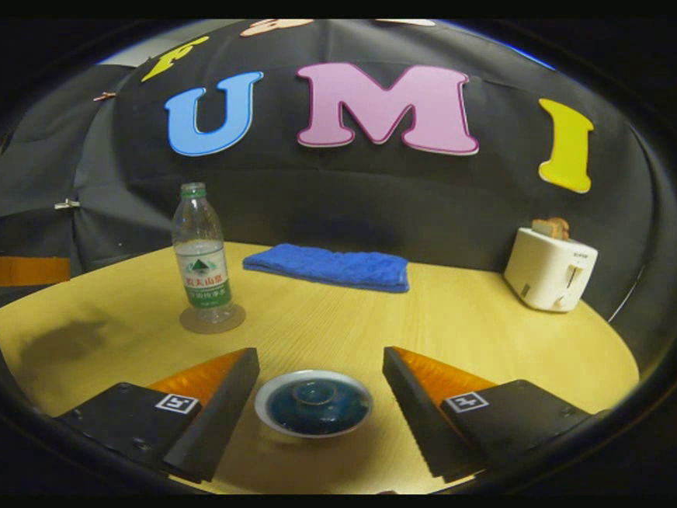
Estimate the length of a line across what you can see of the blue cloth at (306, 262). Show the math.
Real span ≈ 35.7 cm
Edge pixels: (247, 256), (406, 274)
Span in the image = √((406 - 247)² + (274 - 256)²) = 160 px
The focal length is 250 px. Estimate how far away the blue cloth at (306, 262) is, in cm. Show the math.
Depth = focal length × real span / span in the image = 250 × 35.7 / 160 = 55.8 cm
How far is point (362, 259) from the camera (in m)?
0.573
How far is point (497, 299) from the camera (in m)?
0.424
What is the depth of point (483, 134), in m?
0.400
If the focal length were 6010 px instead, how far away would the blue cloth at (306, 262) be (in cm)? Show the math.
Depth = focal length × real span / span in the image = 6010 × 35.7 / 160 = 1341.0 cm
